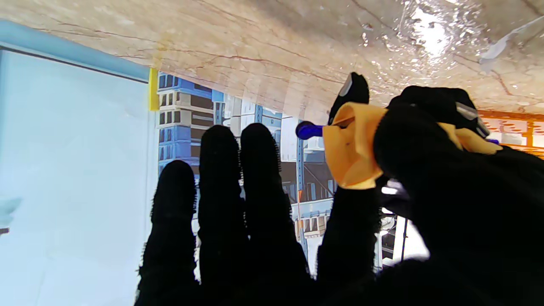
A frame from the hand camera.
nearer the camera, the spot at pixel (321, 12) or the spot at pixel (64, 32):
the spot at pixel (321, 12)
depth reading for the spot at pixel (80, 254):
29.1 cm
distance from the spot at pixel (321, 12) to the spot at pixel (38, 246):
38.8 cm
